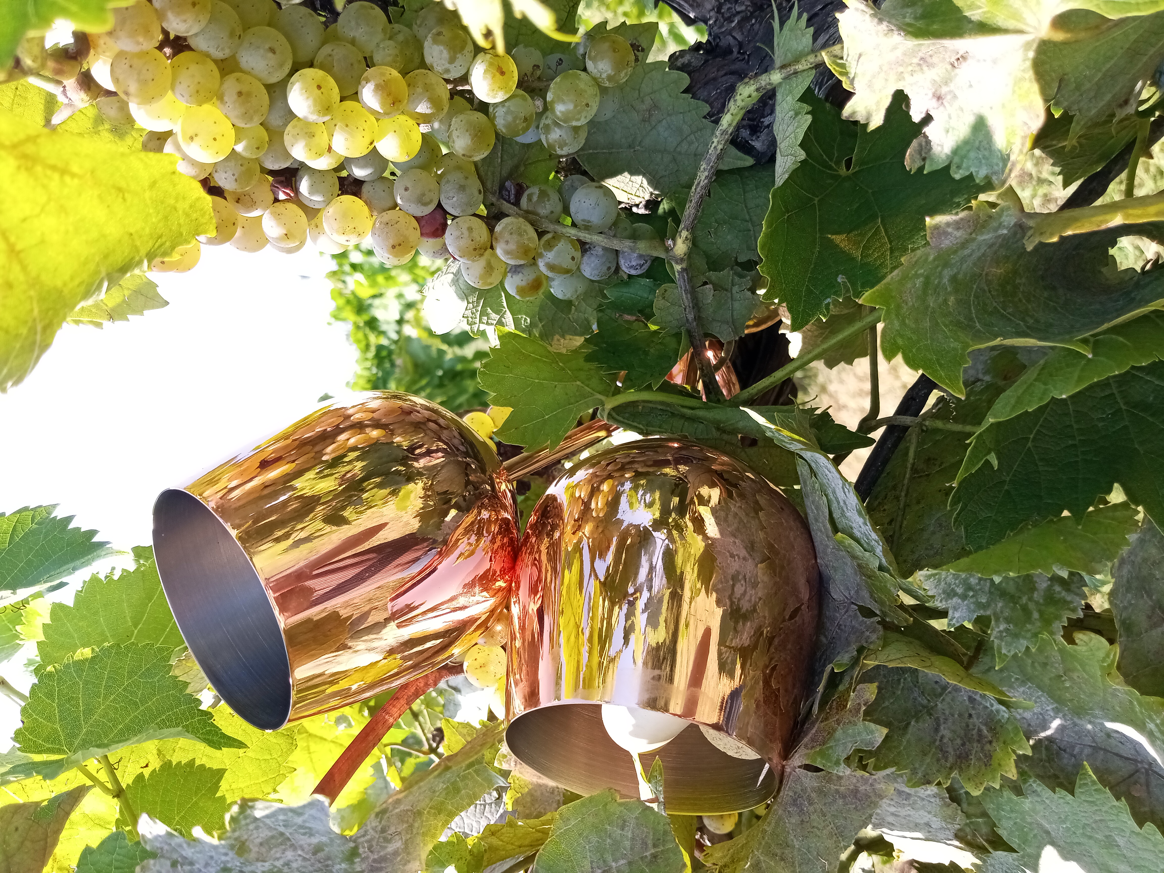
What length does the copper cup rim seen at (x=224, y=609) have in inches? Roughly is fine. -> 3 in or so.
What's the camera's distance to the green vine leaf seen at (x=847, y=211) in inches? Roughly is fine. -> Roughly 13 in from the viewpoint.
